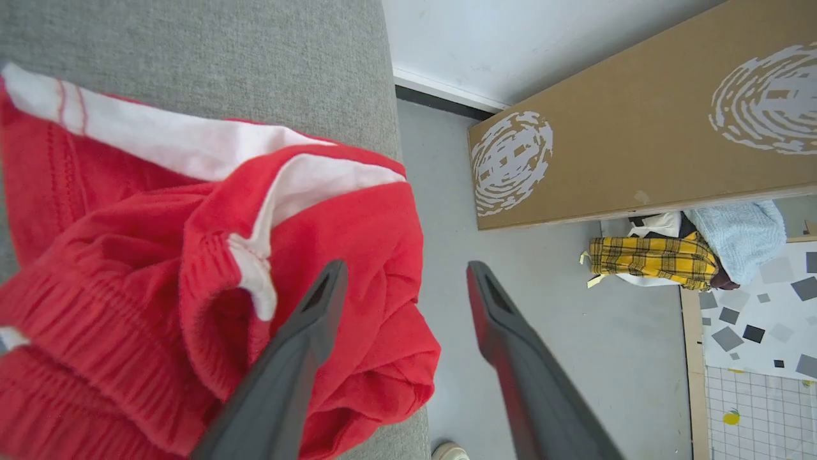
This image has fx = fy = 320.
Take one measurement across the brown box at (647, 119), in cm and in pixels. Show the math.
Actual span ≈ 25.3 cm
Edges: (639, 43), (658, 211)
Span in the image = √((658 − 639)² + (211 − 43)²) = 169 px
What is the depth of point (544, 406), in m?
0.062
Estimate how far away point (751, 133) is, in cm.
36.8
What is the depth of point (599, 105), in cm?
51.5
